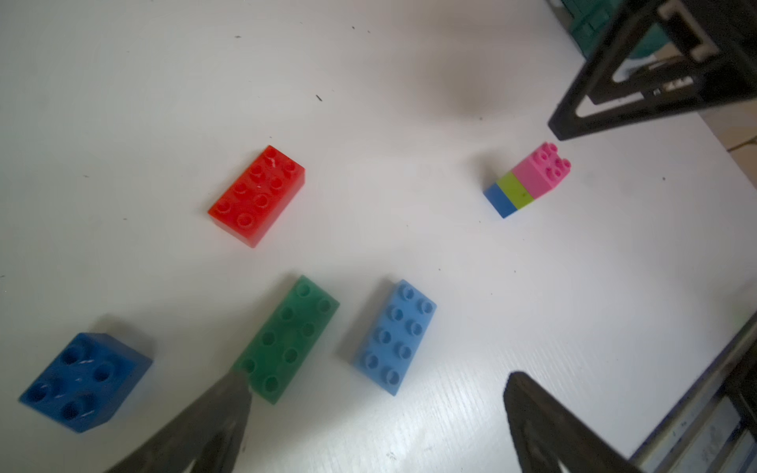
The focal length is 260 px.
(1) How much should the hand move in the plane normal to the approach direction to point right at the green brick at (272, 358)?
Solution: left 0.060 m, then down 0.039 m
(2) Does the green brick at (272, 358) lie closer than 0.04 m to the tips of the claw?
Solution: no
